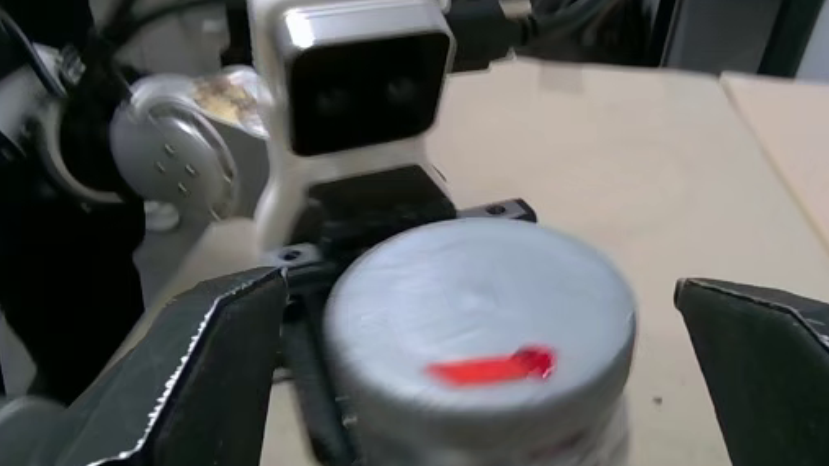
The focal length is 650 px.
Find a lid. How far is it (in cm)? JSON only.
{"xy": [481, 327], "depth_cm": 10.2}
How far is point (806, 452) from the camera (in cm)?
7.3
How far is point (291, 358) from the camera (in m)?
0.143
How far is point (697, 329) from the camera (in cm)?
10.0
